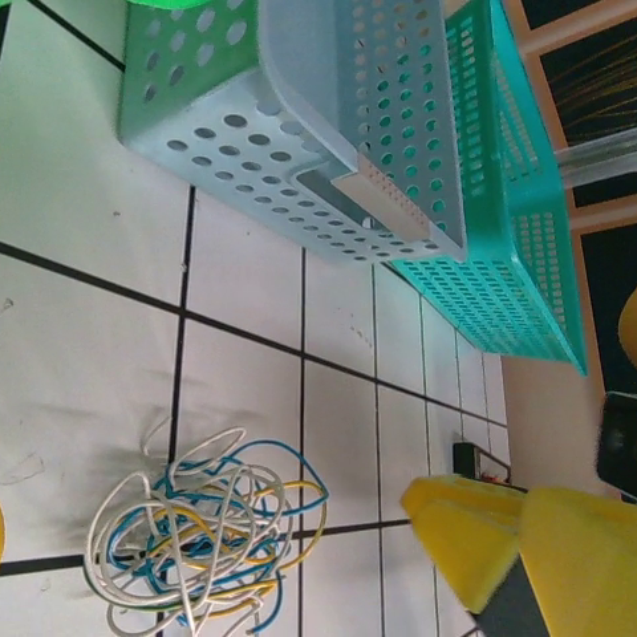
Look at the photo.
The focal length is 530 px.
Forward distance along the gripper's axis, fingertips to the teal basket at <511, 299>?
I'd say 32.4 centimeters.

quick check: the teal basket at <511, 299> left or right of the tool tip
Right for the teal basket at <511, 299>.

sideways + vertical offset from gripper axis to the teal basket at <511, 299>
Move the gripper 21.0 centimeters to the right and 10.1 centimeters down.

